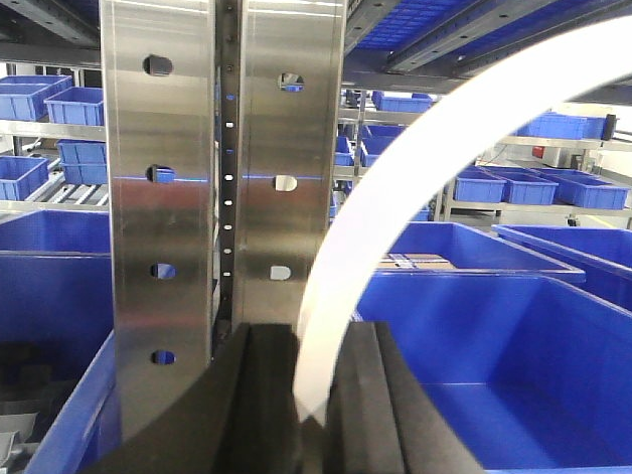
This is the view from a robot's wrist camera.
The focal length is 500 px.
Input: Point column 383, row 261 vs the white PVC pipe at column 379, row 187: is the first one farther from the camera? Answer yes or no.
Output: Yes
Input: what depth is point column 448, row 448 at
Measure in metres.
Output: 0.077 m
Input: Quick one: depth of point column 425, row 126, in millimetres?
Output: 88 mm
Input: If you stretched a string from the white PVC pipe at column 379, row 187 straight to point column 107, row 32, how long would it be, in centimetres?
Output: 16.2 cm
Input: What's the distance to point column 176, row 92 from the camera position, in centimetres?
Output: 22.0 cm
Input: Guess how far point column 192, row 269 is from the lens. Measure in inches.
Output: 8.9 in
